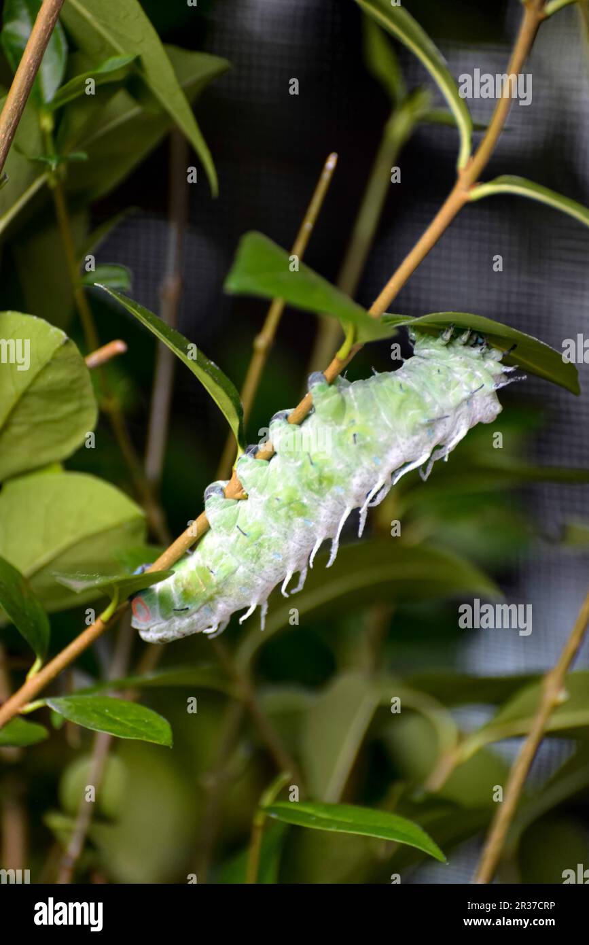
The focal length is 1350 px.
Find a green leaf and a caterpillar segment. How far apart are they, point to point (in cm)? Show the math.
Green leaf: pixel (373, 583), depth ≈ 37.1 cm
Caterpillar segment: pixel (322, 480), depth ≈ 25.8 cm
Gap across the image ≈ 3.3 cm
Depth gap = 37.1 − 25.8 = 11.3 cm
Straight-line distance = √(gap across the image² + depth gap²) = √(3.3² + 11.3²) = 11.8 cm
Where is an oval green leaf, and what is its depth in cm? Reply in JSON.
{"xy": [354, 823], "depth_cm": 26.3}
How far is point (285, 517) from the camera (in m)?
0.261
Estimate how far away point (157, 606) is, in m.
0.270
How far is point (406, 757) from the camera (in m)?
0.445
